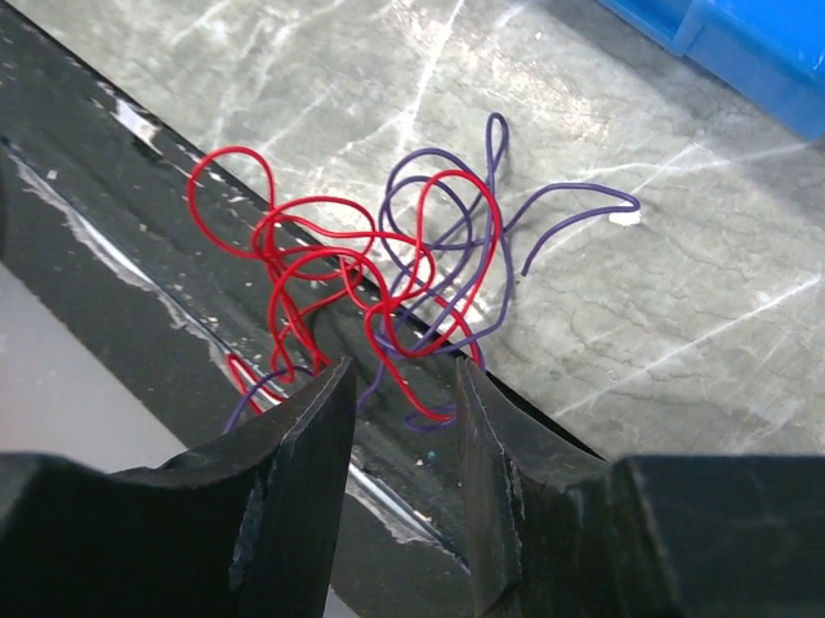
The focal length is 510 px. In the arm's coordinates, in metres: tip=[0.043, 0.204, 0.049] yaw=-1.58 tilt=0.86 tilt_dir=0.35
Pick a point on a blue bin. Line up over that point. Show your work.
Blue bin: pixel (763, 45)
Going straight down, the gripper lands at: (430, 357)
Error right in the image ≈ 0.085 m
Error up in the image ≈ 0.078 m
Image right, in the arm's axes = (cos(yaw), sin(yaw)) = (cos(-1.58), sin(-1.58)) = (-0.009, -1.000)
Image up, in the arm's axes = (-sin(yaw), cos(yaw)) = (1.000, -0.009)
Move = error right · image right + error up · image up = 0.085 · (-0.009, -1.000) + 0.078 · (1.000, -0.009) = (0.077, -0.086) m
Goal = tip + move = (0.043, 0.204) + (0.077, -0.086) = (0.120, 0.118) m
Distance to move = √(0.077² + (-0.086)²) = 0.115 m
Lined up already (within 0.02 m)? 0.115 ≥ 0.02, so no
